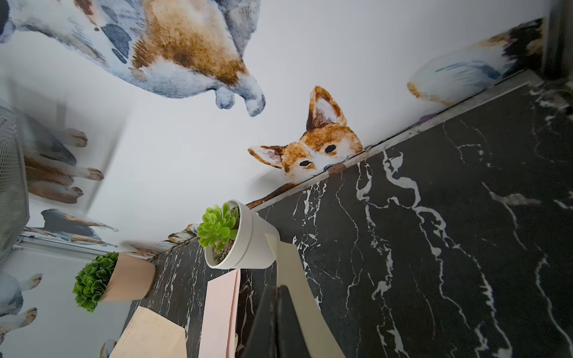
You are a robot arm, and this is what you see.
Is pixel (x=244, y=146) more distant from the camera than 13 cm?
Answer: Yes
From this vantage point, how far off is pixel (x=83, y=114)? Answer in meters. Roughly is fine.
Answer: About 0.26 m.
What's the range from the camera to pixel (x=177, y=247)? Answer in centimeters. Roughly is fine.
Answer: Roughly 66 cm from the viewpoint.
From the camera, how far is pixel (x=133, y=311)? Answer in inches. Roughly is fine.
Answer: Looks like 28 in.
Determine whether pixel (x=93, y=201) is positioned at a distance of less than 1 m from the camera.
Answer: Yes
